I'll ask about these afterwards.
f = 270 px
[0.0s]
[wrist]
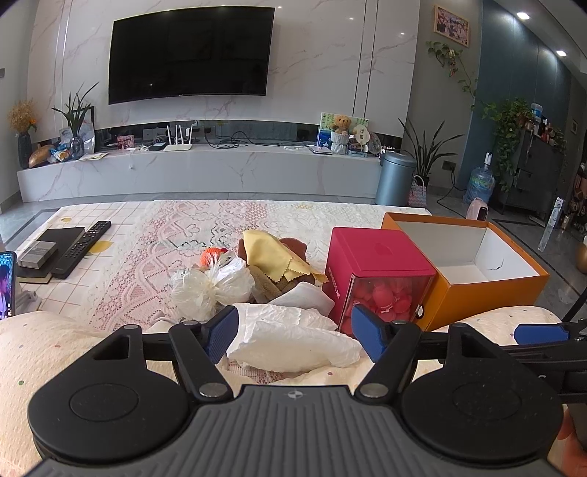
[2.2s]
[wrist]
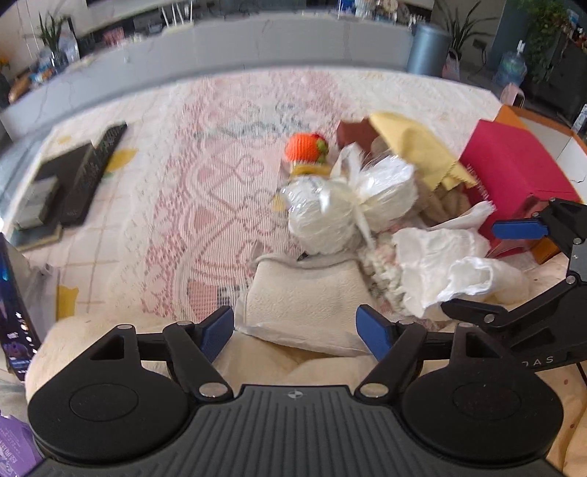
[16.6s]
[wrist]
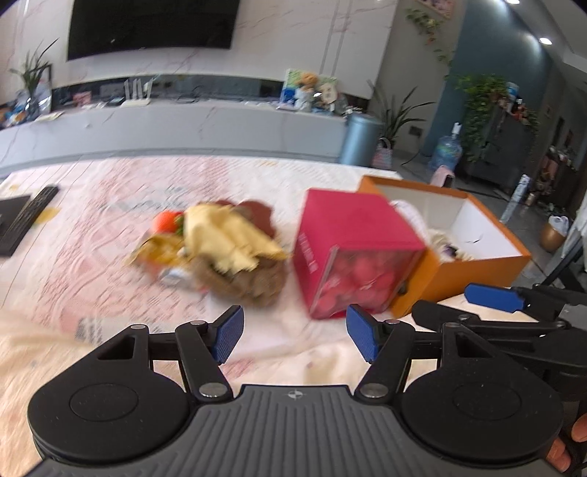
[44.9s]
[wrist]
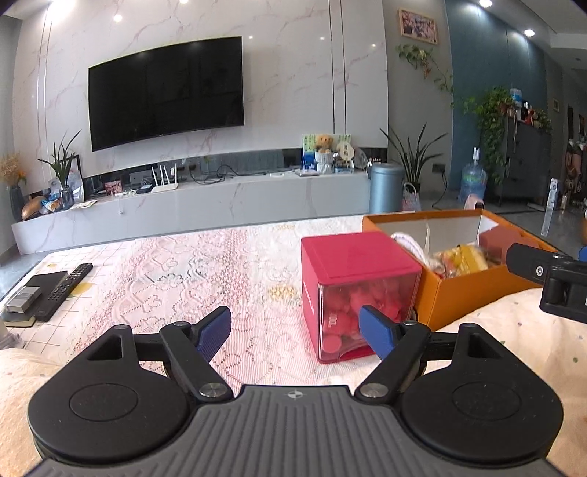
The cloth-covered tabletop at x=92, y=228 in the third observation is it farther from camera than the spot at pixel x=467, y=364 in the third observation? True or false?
True
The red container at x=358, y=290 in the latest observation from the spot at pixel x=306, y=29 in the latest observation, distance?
roughly 83.9 in
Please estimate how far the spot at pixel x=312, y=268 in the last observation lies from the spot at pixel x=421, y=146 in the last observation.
Best guess: 91.4 in.
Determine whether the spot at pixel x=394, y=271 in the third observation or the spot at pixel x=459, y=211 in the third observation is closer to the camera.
The spot at pixel x=394, y=271 in the third observation is nearer.
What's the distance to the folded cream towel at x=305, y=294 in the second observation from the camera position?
Estimated at 8.9 in.
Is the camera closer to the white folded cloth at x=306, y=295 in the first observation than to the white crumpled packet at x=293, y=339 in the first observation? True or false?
False
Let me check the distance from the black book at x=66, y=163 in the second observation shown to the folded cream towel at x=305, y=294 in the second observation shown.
About 17.7 in.
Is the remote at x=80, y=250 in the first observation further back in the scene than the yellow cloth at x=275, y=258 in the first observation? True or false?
True
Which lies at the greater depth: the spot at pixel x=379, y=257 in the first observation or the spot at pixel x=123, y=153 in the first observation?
My answer is the spot at pixel x=123, y=153 in the first observation.
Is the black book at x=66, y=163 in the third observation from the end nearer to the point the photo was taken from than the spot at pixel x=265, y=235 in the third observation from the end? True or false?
False
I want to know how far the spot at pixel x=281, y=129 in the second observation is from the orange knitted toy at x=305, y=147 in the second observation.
Roughly 3.7 in in a straight line.
